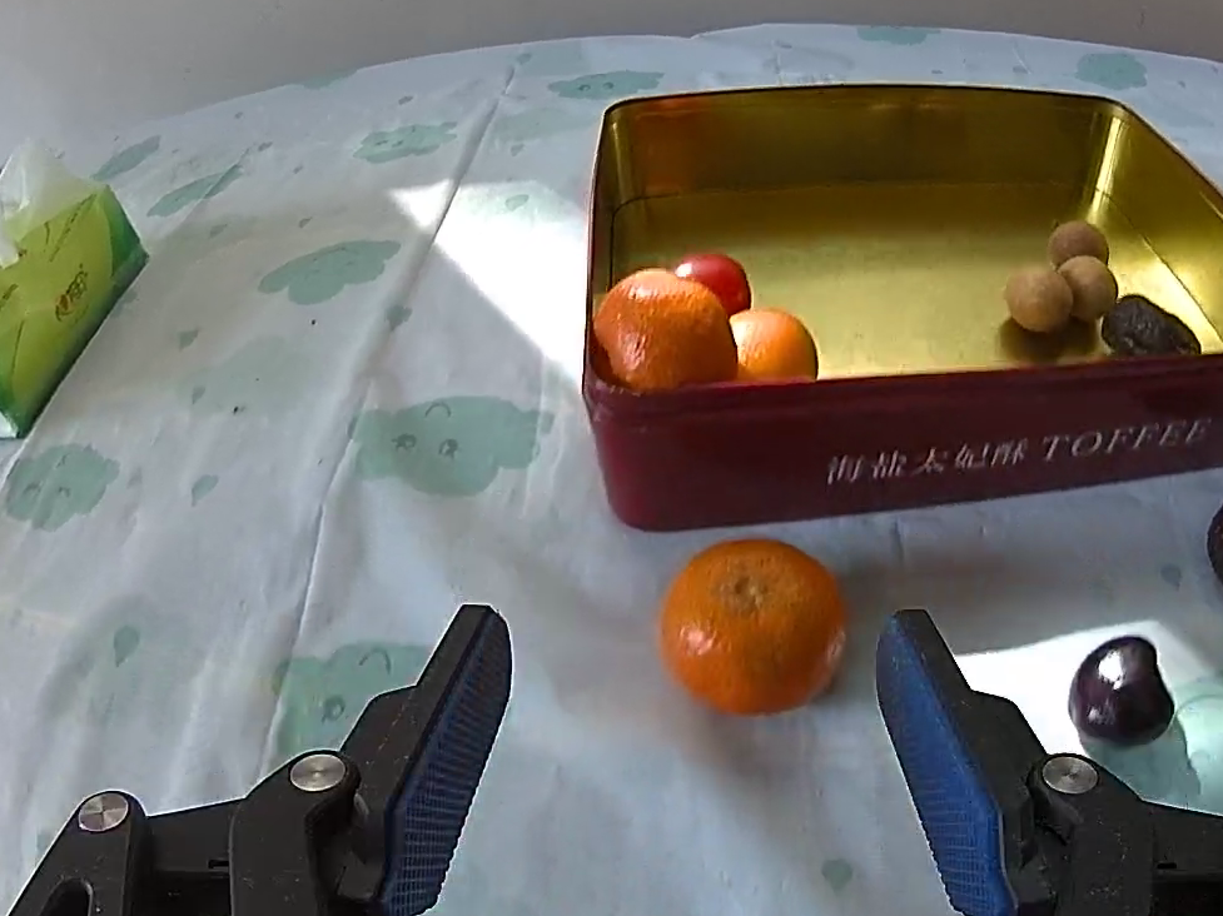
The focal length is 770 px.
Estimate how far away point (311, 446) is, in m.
0.239
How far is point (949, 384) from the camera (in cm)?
17.6
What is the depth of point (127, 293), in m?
0.321
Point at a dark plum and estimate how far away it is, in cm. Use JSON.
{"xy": [1120, 700], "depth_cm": 14.7}
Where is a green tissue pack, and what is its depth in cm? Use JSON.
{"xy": [49, 259], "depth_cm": 26.9}
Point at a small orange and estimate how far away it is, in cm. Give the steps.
Position in the image: (751, 621)
Opposite edges: (659, 626), (845, 626)
Span in the image = 845 - 659 = 186 px
True span ~ 4.1 cm
Distance = focal length * true span / span in the image = 770 * 4.1 / 186 = 17.0 cm
